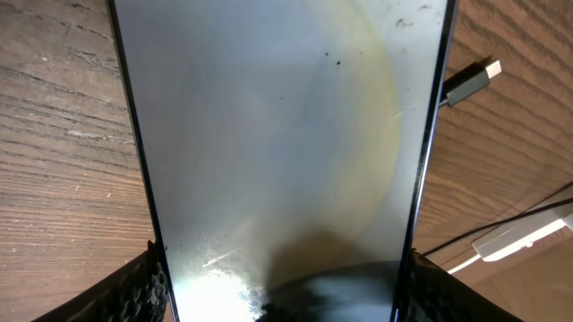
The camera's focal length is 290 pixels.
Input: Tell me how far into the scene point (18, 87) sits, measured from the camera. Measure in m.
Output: about 0.089 m
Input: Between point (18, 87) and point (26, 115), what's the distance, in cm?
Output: about 1.1 cm
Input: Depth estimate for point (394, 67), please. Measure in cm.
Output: about 6.5 cm
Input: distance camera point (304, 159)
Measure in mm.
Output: about 73 mm
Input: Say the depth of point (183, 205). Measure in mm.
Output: about 77 mm
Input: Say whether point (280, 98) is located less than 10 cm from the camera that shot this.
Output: yep
